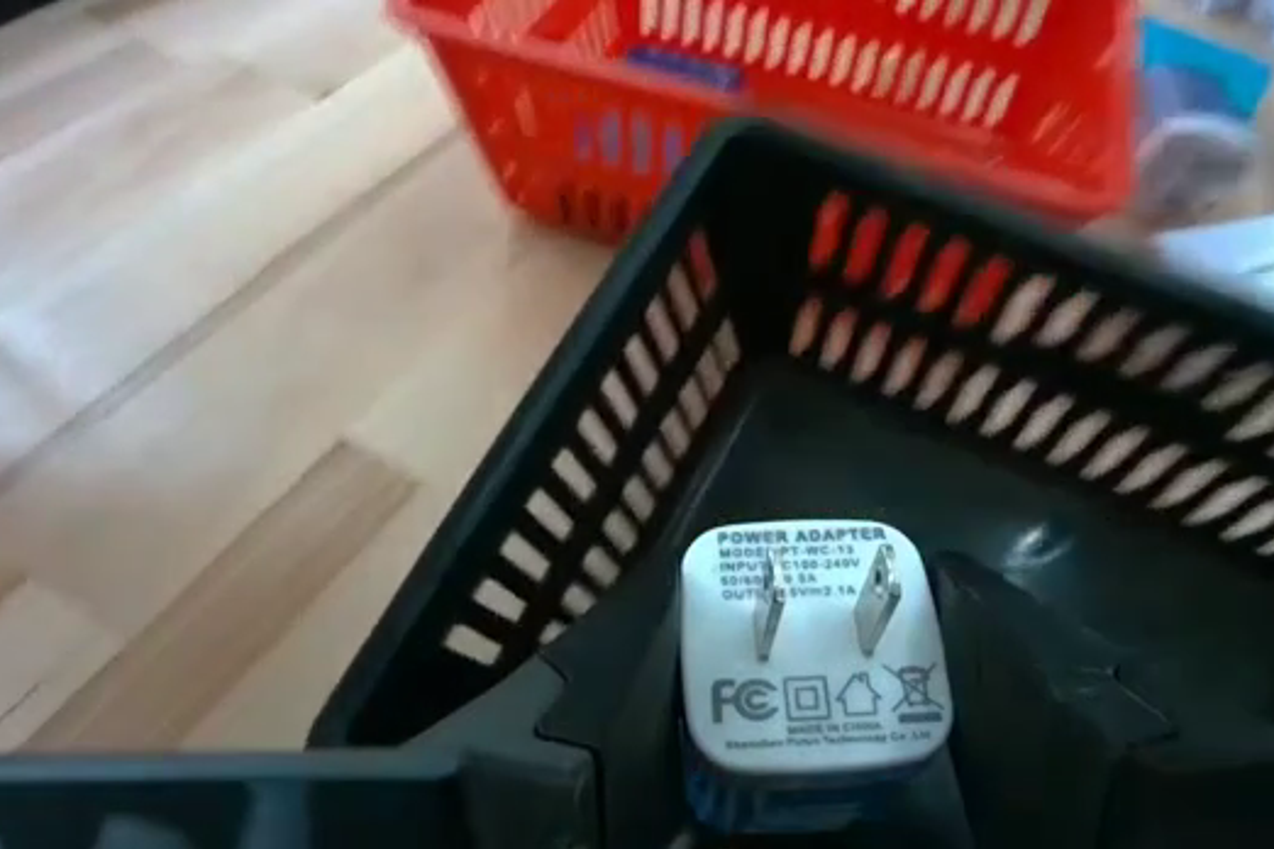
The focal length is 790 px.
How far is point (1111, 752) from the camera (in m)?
0.060
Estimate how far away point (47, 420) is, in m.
0.163
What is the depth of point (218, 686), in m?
0.137
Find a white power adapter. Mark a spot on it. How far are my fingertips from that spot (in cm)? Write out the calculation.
Where the fingertips would meet: at (810, 584), depth ~ 11.0 cm
White power adapter: at (813, 659), depth ~ 9.3 cm
Forward = object depth - fingertip depth = 9.3 - 11.0 = -1.7 cm
Right of the fingertips ~ -0.1 cm
Down from the fingertips ~ 0.6 cm
Distance = sqrt(forward**2 + right**2 + down**2) = sqrt((-1.7)**2 + (-0.1)**2 + 0.6**2) = 1.8 cm
